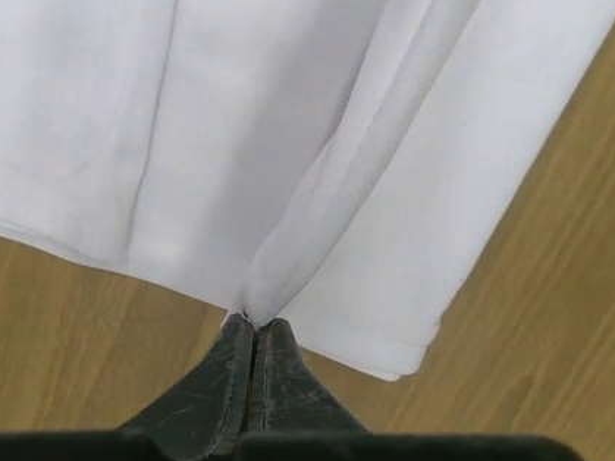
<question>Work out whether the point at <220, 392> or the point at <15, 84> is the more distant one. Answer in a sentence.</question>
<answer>From the camera's viewpoint, the farther of the point at <220, 392> and the point at <15, 84> is the point at <15, 84>.</answer>
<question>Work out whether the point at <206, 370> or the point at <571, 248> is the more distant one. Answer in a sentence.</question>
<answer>From the camera's viewpoint, the farther of the point at <206, 370> and the point at <571, 248> is the point at <571, 248>.</answer>
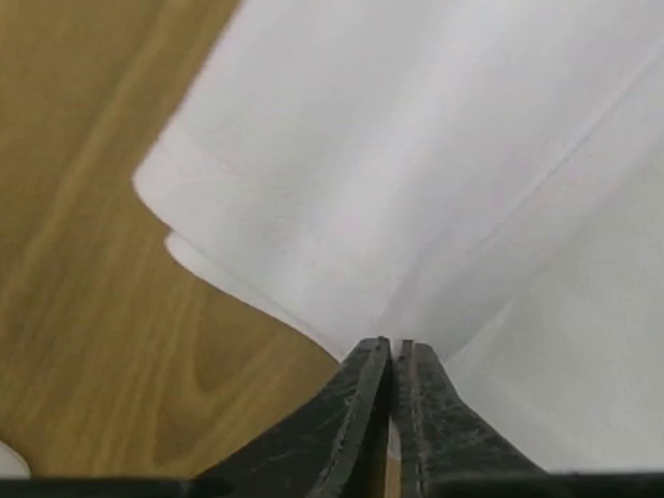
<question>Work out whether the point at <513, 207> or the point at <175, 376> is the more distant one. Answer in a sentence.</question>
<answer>From the camera's viewpoint, the farther of the point at <513, 207> and the point at <175, 376> is the point at <175, 376>.</answer>
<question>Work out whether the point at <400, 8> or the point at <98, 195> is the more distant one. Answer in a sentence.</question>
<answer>From the camera's viewpoint, the farther of the point at <400, 8> and the point at <98, 195> is the point at <98, 195>.</answer>
